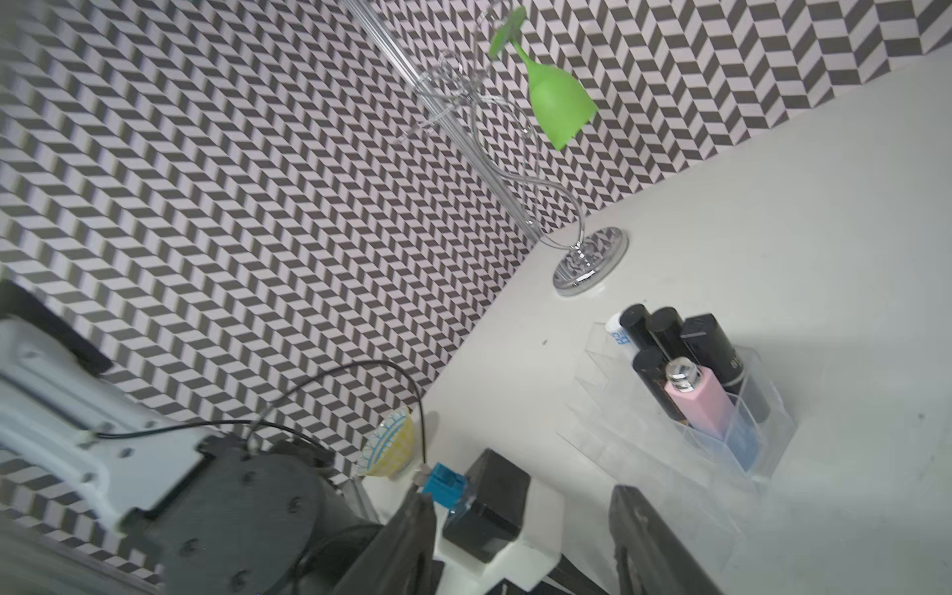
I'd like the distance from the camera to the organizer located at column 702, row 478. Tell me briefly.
Looks like 0.228 m.
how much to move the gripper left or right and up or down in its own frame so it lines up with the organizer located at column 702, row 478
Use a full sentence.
It's 0.135 m right and 0.109 m down in the gripper's frame.
